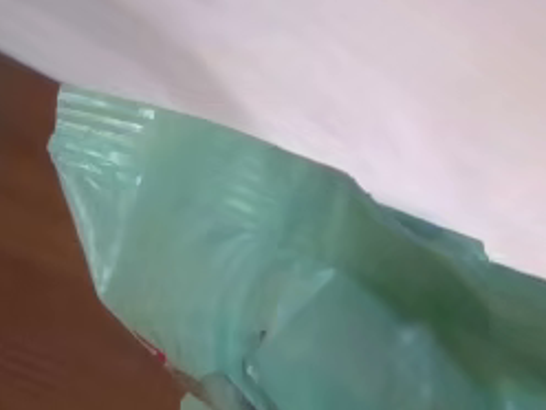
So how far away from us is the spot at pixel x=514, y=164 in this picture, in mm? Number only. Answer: 568
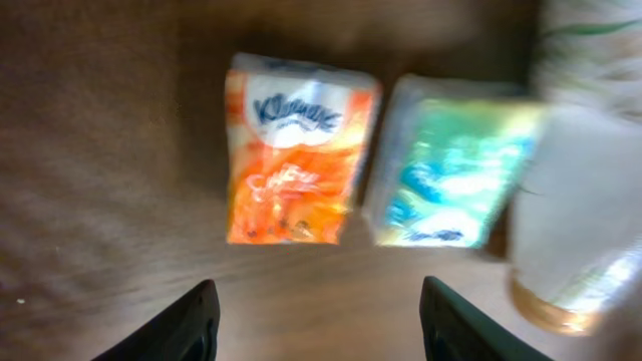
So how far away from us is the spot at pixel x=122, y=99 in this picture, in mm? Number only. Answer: 124
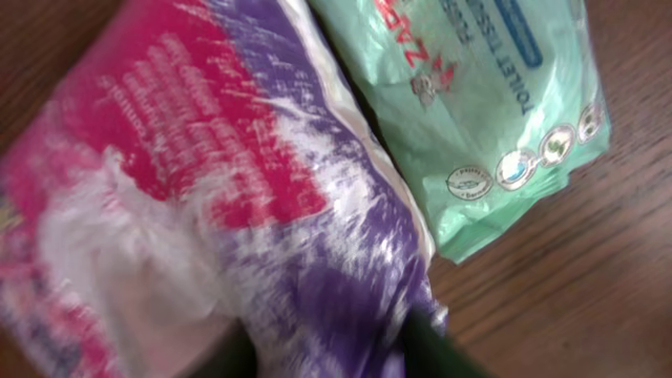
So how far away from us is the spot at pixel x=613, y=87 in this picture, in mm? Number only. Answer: 143
